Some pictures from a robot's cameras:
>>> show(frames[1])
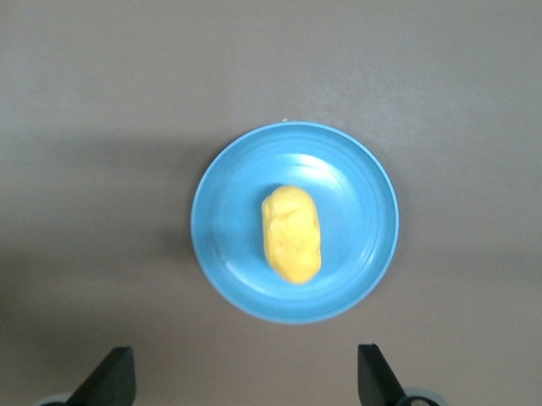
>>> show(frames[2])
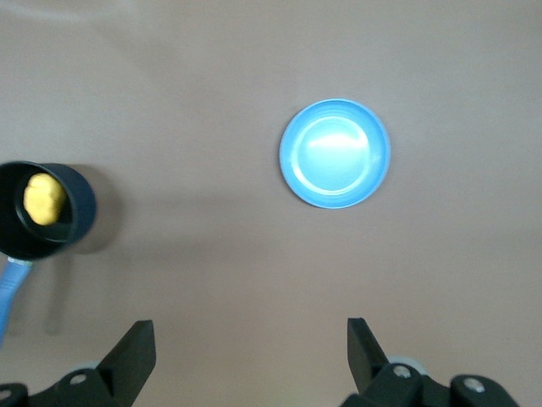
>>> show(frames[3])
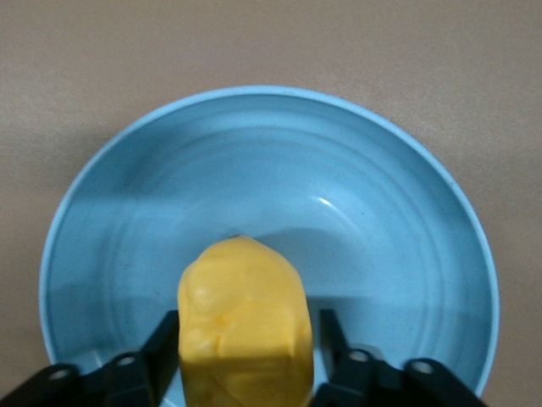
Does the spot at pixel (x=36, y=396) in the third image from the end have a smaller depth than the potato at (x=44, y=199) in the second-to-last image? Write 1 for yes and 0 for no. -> 1
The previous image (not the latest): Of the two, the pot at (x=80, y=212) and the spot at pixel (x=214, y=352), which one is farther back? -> the spot at pixel (x=214, y=352)
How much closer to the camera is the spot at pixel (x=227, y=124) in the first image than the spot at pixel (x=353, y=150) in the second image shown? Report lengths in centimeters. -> 23.4 centimeters
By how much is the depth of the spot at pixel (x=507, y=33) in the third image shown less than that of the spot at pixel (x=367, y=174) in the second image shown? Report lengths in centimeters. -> 47.1 centimeters
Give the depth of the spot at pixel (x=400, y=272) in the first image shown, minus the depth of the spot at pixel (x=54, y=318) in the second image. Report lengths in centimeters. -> -27.1 centimeters
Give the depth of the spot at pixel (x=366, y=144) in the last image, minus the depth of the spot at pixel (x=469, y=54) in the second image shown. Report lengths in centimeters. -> -46.0 centimeters
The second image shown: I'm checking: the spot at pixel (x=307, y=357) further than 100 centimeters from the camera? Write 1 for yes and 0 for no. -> 0
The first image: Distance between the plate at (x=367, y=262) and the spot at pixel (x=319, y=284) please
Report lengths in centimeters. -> 5.3 centimeters
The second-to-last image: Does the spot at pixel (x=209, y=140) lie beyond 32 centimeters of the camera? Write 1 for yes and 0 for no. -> 1
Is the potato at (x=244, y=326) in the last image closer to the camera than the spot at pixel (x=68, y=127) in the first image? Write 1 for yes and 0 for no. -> 1
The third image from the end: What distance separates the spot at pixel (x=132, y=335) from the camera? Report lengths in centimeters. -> 41.0 centimeters
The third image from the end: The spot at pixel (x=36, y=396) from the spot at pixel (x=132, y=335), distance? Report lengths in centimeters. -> 14.1 centimeters
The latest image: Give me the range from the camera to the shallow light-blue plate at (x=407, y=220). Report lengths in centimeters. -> 13.6 centimeters
